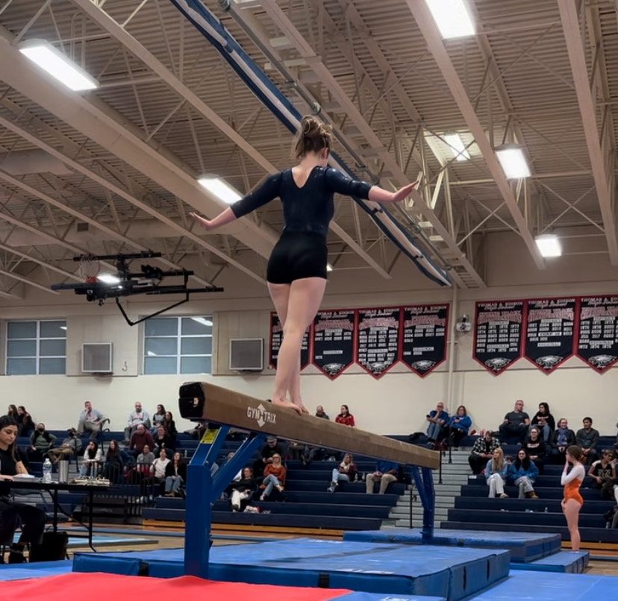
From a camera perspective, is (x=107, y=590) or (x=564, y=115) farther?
(x=564, y=115)

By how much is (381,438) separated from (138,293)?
13.6m

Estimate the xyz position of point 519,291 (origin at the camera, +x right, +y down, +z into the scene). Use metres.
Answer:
(5.70, -0.23, 22.50)

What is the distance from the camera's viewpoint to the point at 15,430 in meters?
7.87

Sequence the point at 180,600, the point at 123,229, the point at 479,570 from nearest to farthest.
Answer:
the point at 180,600, the point at 479,570, the point at 123,229

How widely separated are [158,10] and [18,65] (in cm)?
207

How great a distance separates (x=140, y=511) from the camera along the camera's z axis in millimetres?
19453

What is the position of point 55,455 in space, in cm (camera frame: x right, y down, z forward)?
(-618, 378, 2023)

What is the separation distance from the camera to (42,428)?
76.2 feet

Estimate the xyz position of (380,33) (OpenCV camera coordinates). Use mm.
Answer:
(1063, -3992, 12375)

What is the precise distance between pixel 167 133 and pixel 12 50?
4.29 m

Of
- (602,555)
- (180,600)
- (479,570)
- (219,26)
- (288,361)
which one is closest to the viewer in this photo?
(180,600)

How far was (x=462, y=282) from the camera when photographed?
22547 mm

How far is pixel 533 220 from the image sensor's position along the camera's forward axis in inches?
740

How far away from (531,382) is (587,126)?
10.9 m

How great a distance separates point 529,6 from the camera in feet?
37.5

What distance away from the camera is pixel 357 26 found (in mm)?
12109

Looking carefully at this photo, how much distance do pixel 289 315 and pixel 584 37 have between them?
709 cm

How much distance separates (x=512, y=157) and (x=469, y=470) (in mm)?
9875

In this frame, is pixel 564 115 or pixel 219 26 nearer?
pixel 219 26

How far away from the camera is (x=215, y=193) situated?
15.7 m

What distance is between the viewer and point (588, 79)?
35.8 ft

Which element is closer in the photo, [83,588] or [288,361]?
[83,588]
